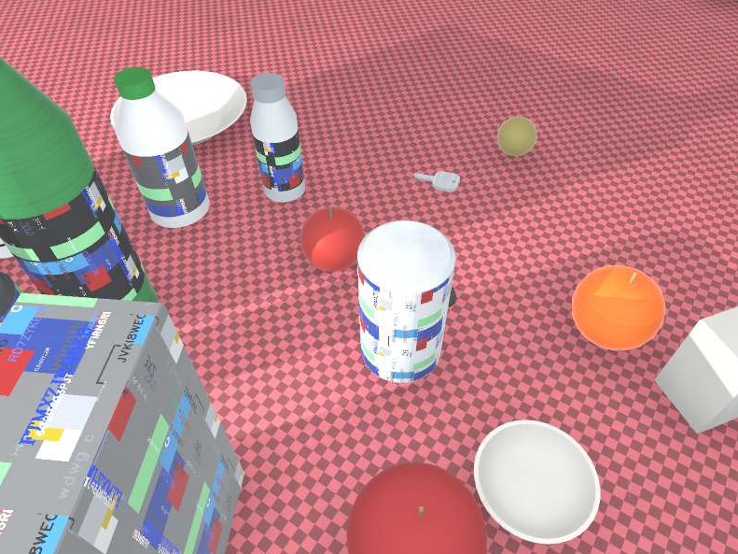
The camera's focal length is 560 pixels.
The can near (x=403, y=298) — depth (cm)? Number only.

35.7

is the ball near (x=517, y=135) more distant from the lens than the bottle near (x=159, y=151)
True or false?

true

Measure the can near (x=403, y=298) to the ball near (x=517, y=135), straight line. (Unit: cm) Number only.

32.4

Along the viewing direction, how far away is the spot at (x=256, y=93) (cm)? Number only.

50.0

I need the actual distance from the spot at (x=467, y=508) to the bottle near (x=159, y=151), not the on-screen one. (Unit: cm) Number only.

38.6

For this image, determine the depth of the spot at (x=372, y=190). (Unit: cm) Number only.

59.6

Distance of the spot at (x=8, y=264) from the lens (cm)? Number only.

53.1

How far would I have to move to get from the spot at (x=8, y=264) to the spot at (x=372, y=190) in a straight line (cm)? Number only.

36.3

